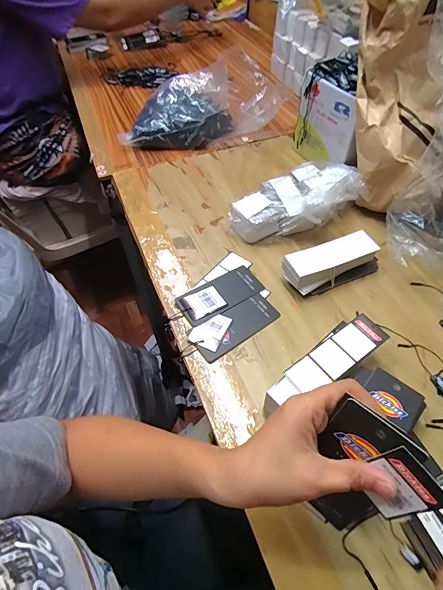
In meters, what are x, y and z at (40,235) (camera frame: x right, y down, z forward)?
(-0.602, -0.197, 1.130)

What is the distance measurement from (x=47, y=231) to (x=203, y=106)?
0.749 meters

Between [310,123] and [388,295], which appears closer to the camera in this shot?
[388,295]

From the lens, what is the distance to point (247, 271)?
46.3 cm

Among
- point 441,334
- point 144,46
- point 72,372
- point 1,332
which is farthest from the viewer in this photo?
point 144,46

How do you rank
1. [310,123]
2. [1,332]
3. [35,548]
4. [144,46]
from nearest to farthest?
[35,548], [1,332], [310,123], [144,46]

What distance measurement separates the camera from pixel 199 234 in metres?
0.504

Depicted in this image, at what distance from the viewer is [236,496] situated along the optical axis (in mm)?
218

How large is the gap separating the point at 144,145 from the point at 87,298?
4.122ft

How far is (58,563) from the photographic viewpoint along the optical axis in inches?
8.89

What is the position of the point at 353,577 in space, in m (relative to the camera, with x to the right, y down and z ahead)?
(0.105, 0.226, 0.272)

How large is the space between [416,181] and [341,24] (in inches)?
15.58

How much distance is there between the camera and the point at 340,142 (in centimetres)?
53.3

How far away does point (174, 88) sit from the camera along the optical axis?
65.6cm

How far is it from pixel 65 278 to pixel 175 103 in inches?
48.59

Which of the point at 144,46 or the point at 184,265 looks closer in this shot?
the point at 184,265

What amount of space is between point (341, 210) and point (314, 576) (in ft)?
1.473

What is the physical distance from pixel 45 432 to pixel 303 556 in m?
0.239

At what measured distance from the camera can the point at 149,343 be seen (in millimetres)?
1365

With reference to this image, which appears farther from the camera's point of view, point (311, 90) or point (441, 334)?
point (311, 90)

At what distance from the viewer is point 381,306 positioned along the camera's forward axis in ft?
1.414

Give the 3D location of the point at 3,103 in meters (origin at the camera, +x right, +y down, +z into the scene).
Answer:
(-0.526, -0.462, 0.821)

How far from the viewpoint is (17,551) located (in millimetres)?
208
